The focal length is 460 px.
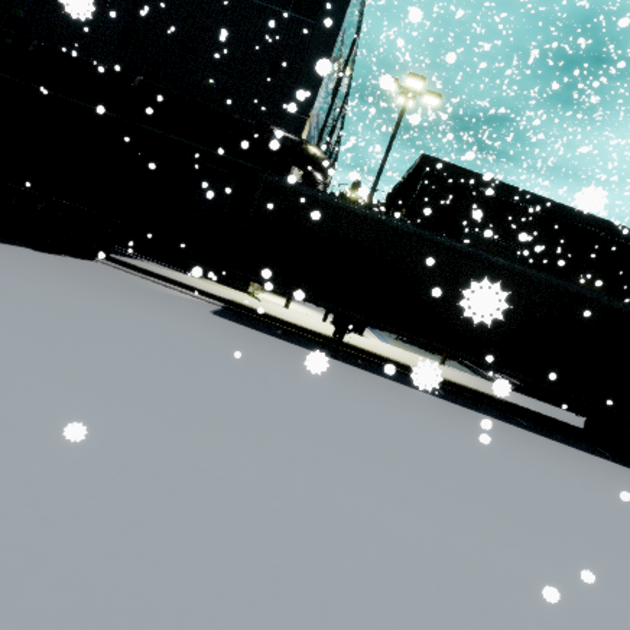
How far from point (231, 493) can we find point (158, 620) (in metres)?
1.46

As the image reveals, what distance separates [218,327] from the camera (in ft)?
35.6

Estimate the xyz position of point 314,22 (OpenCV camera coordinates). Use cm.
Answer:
(-8, -1138, 1838)

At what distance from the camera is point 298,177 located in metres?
23.8

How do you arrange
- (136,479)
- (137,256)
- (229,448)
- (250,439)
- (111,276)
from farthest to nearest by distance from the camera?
(137,256), (111,276), (250,439), (229,448), (136,479)

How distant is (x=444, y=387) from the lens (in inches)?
573

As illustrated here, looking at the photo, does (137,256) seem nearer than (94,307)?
No

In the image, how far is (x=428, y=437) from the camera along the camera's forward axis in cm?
797

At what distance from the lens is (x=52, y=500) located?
2792mm

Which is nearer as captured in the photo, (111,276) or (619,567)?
(619,567)

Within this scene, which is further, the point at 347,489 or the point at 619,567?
the point at 619,567

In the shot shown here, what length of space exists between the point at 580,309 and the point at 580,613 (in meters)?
9.98

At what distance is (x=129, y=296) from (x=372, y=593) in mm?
8974

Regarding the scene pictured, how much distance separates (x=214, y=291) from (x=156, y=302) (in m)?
4.69

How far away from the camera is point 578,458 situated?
37.1 ft

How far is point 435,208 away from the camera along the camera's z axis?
29132mm

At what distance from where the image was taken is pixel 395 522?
4307 mm

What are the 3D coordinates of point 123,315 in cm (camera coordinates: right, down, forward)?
(-356, 3, 840)

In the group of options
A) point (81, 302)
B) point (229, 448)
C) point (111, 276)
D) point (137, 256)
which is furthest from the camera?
point (137, 256)

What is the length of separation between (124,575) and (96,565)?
0.54ft

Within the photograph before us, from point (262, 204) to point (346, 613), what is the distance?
10.6 metres

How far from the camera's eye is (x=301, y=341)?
44.0 ft

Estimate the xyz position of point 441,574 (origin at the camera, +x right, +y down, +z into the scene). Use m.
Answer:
(1.01, 2.09, 3.71)
